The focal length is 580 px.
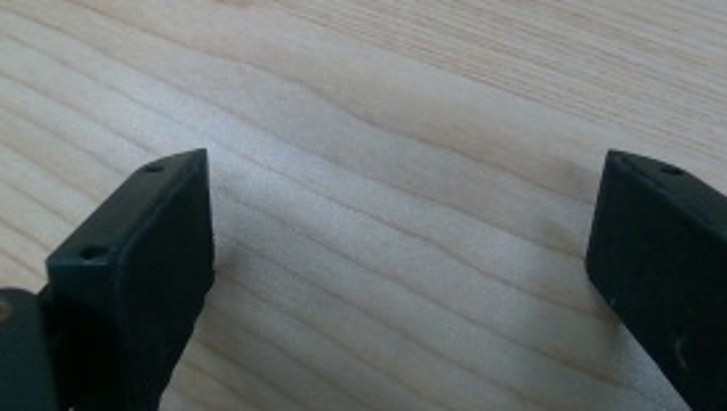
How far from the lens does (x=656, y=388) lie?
101mm

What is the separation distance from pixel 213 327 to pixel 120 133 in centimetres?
4.8

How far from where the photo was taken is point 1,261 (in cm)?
10.9

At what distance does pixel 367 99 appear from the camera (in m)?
0.125

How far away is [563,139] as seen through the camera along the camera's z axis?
121 mm

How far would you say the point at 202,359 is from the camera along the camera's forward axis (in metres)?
0.102

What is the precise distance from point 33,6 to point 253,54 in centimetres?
5.9

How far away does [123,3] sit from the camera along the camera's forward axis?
0.449 ft

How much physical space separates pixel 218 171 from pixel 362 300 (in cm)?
4.0

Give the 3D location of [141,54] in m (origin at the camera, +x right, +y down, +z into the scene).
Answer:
(-0.052, -0.035, 0.130)

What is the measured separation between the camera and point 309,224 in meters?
0.113

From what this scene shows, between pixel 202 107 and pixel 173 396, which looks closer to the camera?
pixel 173 396

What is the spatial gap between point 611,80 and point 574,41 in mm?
13

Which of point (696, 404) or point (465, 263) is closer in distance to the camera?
point (696, 404)

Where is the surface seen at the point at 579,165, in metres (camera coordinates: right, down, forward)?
(0.044, -0.008, 0.118)

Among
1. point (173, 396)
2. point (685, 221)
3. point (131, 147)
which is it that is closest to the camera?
point (685, 221)

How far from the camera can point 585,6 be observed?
0.136 m

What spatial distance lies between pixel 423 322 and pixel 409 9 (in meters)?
0.075

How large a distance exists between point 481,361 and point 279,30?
0.279 feet

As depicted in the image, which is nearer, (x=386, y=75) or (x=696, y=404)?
(x=696, y=404)

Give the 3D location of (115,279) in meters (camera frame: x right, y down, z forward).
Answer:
(-0.027, 0.008, 0.062)

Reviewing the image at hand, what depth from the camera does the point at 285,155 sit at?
11.9cm

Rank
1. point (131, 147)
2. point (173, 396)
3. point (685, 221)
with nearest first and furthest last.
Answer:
point (685, 221)
point (173, 396)
point (131, 147)
